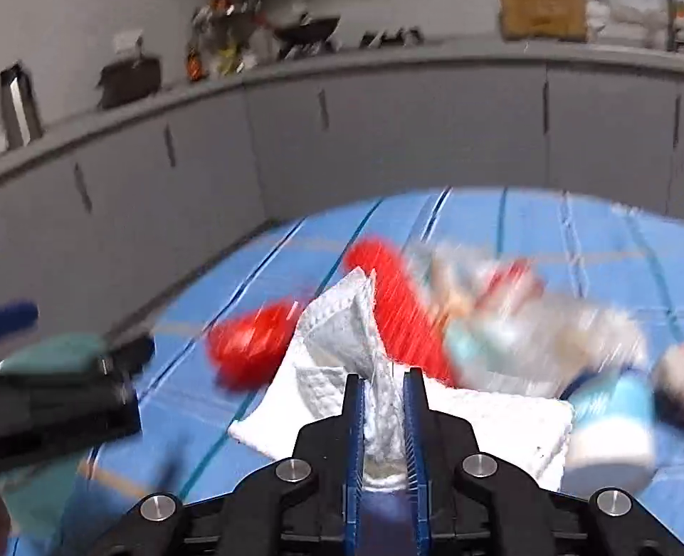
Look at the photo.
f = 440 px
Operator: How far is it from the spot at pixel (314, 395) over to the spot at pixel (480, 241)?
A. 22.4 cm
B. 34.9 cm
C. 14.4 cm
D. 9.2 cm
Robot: B. 34.9 cm
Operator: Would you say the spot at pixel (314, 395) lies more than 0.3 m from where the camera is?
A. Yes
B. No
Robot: B. No
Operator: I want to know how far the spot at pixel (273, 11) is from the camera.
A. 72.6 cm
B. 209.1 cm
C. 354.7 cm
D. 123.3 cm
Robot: B. 209.1 cm
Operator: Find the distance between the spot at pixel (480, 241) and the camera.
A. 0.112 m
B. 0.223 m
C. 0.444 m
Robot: C. 0.444 m
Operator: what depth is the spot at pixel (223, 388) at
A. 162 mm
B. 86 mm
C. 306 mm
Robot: C. 306 mm
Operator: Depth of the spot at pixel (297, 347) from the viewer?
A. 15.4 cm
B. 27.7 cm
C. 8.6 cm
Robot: A. 15.4 cm
